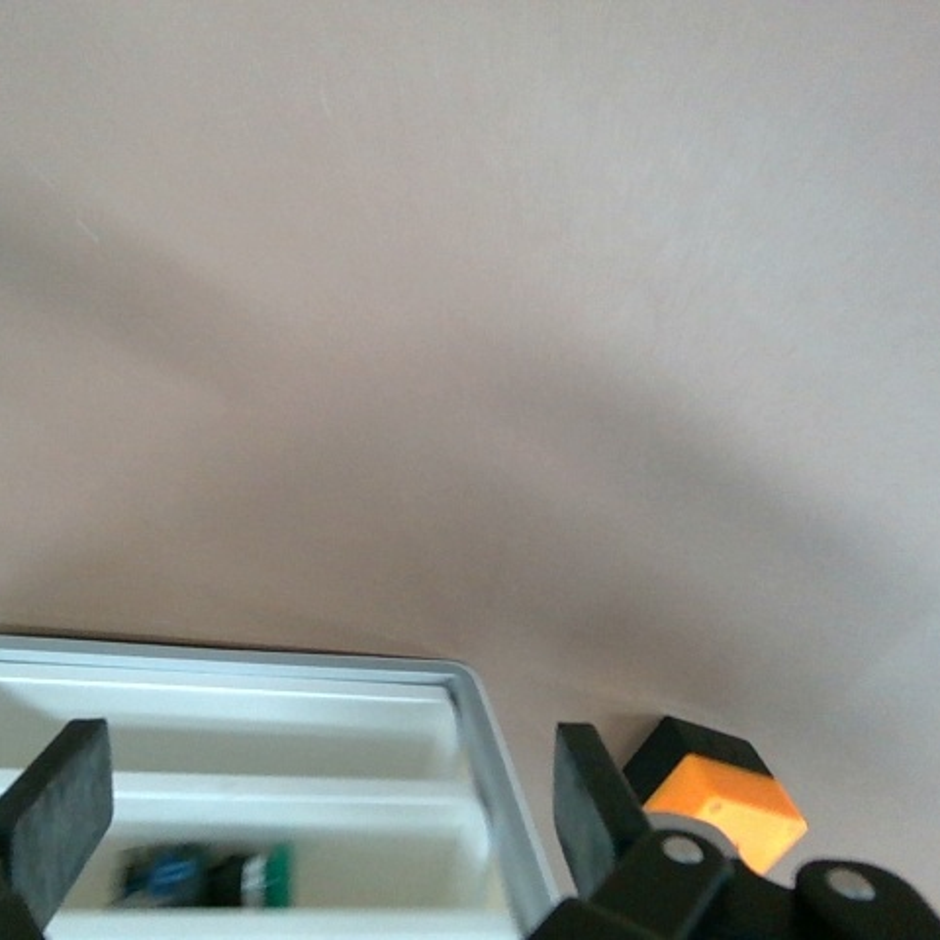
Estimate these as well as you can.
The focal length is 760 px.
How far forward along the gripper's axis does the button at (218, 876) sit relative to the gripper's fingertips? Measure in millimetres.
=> 172 millimetres.
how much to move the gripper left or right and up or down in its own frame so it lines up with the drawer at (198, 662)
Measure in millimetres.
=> Left by 87 millimetres and down by 57 millimetres.
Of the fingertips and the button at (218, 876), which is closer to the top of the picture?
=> The fingertips.
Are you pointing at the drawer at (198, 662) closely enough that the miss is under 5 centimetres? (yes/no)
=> No.
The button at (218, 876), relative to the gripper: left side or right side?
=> Left.
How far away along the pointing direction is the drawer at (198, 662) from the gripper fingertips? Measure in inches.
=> 9.3 inches.
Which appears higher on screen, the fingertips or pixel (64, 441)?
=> Pixel (64, 441).
